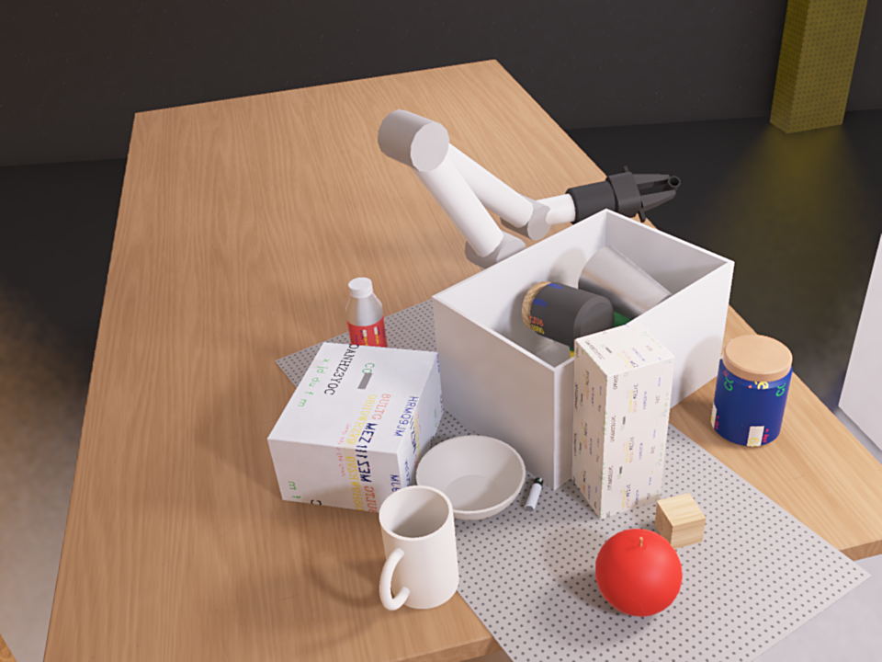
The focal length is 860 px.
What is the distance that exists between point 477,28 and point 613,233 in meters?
2.745

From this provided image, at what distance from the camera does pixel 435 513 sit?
0.866 metres

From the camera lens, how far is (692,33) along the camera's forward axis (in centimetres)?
365.0

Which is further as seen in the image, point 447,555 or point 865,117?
point 865,117

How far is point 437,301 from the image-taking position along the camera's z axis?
100.0 cm

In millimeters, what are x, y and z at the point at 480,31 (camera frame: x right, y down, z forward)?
(170, -1269, 3653)

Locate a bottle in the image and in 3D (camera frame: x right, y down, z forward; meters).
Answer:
[365,315], at (-0.099, -0.020, 1.129)

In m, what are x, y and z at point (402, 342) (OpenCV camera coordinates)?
(-0.054, 0.016, 1.228)

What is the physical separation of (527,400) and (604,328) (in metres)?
0.159

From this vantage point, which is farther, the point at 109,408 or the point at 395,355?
the point at 109,408

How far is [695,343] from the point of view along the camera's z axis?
1.043 metres

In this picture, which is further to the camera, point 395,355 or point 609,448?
point 395,355

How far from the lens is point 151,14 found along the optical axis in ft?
11.890

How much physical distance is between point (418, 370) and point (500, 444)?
13.0cm

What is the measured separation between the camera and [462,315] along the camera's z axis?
0.971 m

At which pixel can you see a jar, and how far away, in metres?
[751, 390], 0.955 metres

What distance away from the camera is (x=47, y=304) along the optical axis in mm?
2976

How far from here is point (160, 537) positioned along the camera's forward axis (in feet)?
3.148

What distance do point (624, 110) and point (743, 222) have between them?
1.002 m
